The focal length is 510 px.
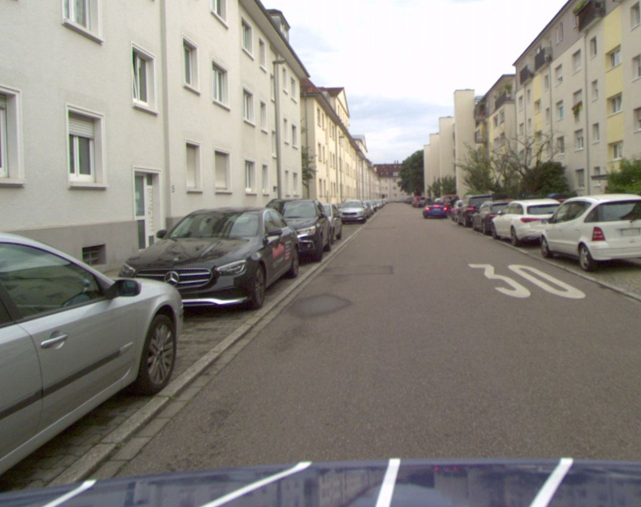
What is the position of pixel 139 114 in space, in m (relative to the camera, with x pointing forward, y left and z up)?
(13.00, 4.32, 3.42)

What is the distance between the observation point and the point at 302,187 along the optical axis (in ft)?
115

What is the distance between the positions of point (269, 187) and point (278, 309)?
61.0ft

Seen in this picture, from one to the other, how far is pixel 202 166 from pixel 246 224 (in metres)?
8.79

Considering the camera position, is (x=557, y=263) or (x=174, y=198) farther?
(x=174, y=198)

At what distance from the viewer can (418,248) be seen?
1639 centimetres

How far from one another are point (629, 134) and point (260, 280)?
85.1 feet

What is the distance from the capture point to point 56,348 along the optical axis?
10.7ft

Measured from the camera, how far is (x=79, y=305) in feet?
11.9

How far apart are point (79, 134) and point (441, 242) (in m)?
12.1

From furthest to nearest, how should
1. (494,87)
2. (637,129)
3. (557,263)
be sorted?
(494,87) > (637,129) > (557,263)

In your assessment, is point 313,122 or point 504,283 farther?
point 313,122

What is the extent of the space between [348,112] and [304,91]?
29.1 metres

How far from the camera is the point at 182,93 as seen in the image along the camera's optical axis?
1523 cm

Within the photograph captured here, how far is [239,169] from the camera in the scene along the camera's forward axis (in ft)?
67.6

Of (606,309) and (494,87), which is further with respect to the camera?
(494,87)

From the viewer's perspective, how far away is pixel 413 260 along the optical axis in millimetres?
13377

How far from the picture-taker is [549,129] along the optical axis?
3918 cm

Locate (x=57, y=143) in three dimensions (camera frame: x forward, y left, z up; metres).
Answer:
(10.01, 4.71, 2.05)

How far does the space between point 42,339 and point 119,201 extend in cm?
916

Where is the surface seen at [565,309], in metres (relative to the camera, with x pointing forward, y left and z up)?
(7.30, -3.72, -0.85)

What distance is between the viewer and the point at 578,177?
111ft

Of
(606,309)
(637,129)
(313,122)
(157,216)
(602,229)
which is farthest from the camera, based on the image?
(313,122)
